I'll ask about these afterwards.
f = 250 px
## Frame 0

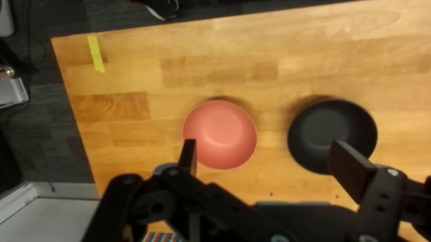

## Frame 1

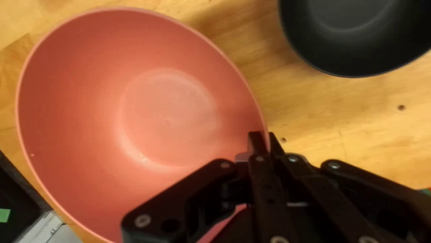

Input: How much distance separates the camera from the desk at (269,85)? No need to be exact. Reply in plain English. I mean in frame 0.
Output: Measured from the camera, the desk at (269,85) is 563mm away.
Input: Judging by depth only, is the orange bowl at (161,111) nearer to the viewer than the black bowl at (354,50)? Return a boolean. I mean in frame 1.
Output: true
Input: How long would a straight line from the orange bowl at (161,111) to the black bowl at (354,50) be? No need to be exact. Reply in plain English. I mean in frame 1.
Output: The estimated distance from the black bowl at (354,50) to the orange bowl at (161,111) is 236mm.
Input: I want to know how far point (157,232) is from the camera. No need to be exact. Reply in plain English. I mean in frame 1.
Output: The depth of point (157,232) is 82mm.
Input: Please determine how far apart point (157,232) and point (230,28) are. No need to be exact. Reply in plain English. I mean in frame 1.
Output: The Euclidean distance from point (157,232) to point (230,28) measures 296mm.
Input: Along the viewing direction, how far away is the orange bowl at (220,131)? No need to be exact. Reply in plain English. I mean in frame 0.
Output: Relative to the camera, the orange bowl at (220,131) sits at a depth of 623mm.
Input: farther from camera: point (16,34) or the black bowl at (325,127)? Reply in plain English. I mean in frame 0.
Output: Given point (16,34) and the black bowl at (325,127), the farther one from the lens is point (16,34).
